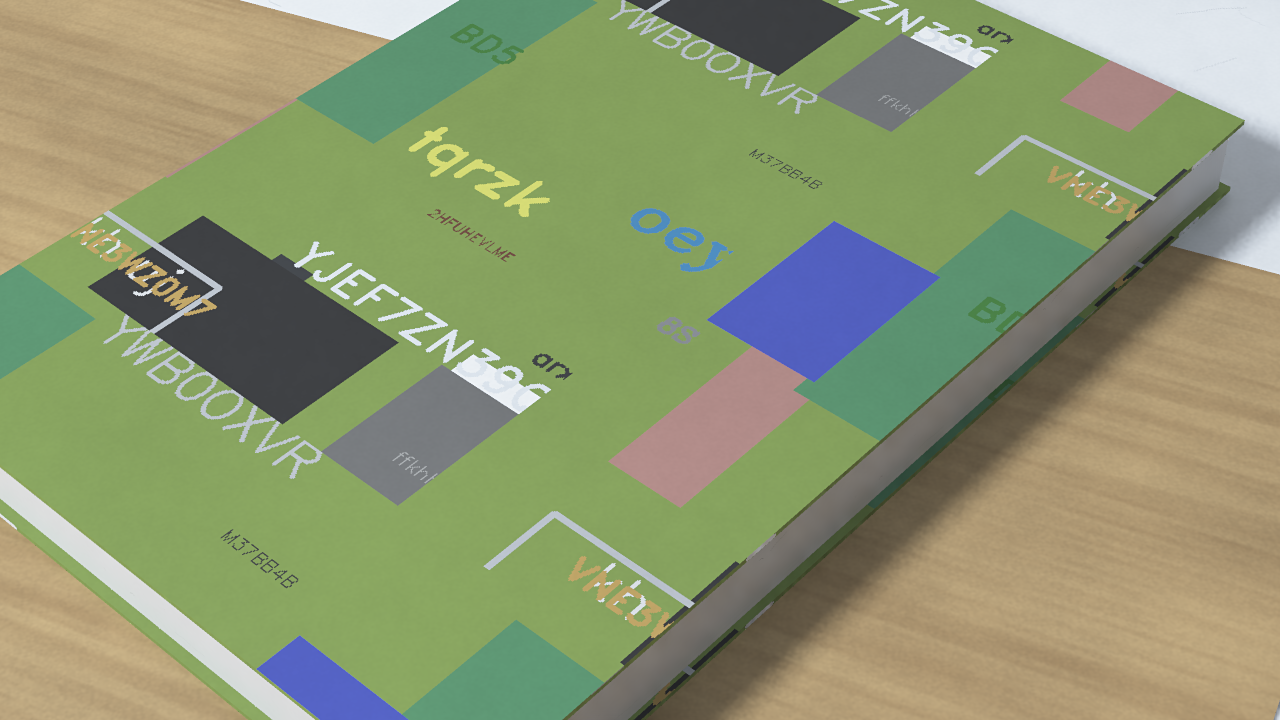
Comparing the spot at <1229, 223> and the spot at <578, 630>, the smaller distance from the camera belongs to the spot at <578, 630>.
The actual distance between the spot at <555, 512> and the spot at <520, 15> is close to 13 centimetres.
The spot at <1154, 58> is at a depth of 44 centimetres.
The spot at <772, 174> is at a depth of 39 centimetres.
The scene depth at the spot at <782, 4> is 43 centimetres.
From the look of it, the spot at <555, 512> is 33 centimetres from the camera.
